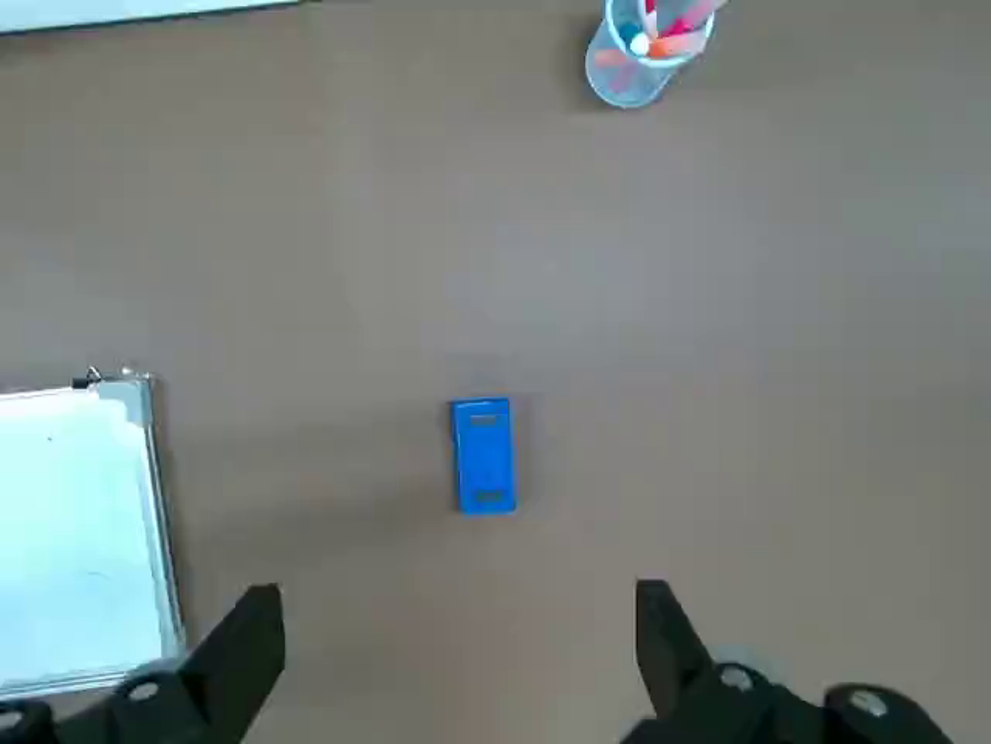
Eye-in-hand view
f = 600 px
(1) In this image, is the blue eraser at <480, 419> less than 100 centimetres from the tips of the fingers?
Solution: Yes
